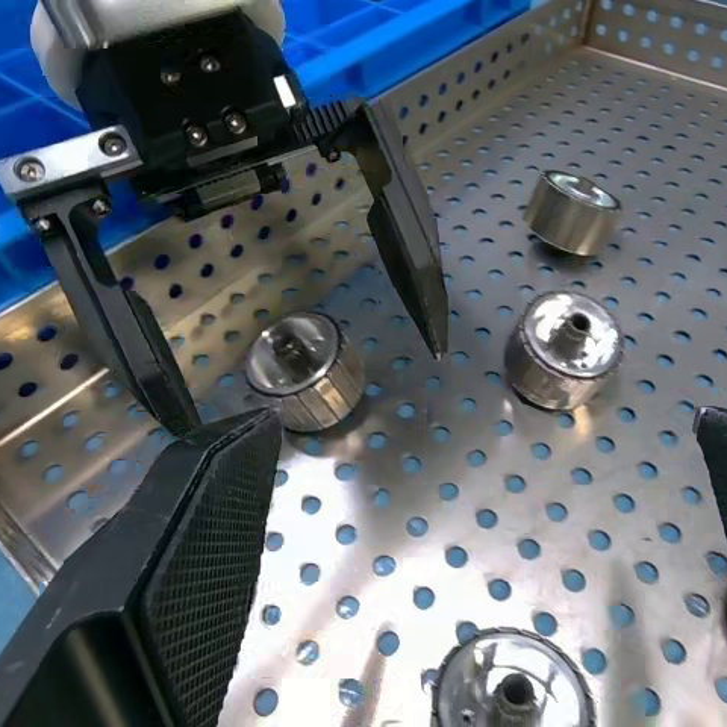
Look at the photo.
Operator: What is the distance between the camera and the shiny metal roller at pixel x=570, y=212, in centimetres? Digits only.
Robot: 23.8
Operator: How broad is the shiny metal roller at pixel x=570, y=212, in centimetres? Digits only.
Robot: 3.6
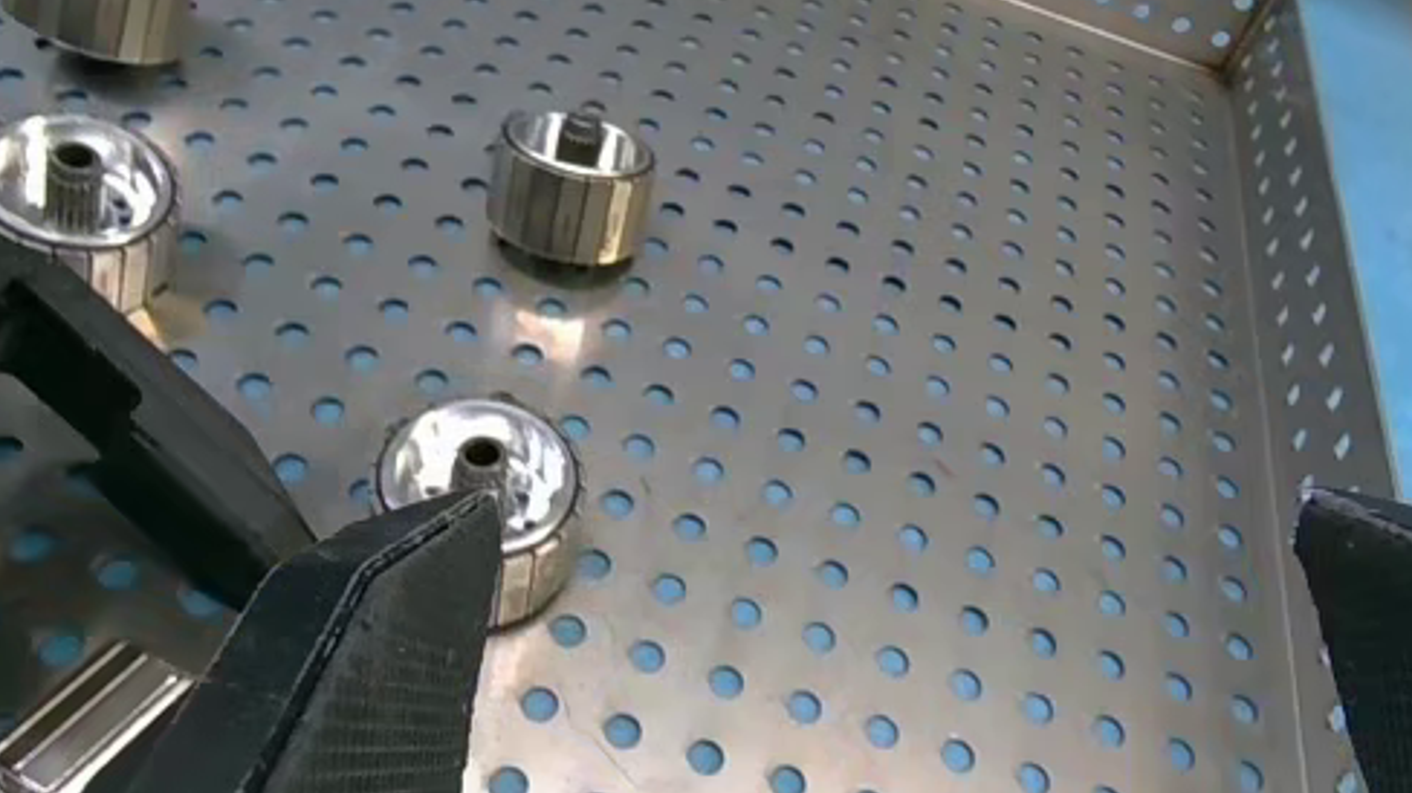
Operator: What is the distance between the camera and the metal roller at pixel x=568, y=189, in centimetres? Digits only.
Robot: 24.3
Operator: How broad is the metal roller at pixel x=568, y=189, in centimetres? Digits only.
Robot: 3.4
